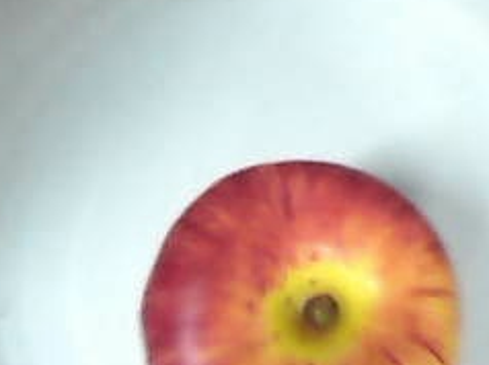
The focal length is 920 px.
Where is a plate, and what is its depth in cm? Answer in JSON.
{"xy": [239, 11], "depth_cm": 24.6}
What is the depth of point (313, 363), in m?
0.180
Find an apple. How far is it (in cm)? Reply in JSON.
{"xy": [303, 314], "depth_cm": 18.3}
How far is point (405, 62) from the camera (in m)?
0.247
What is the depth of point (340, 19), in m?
0.246
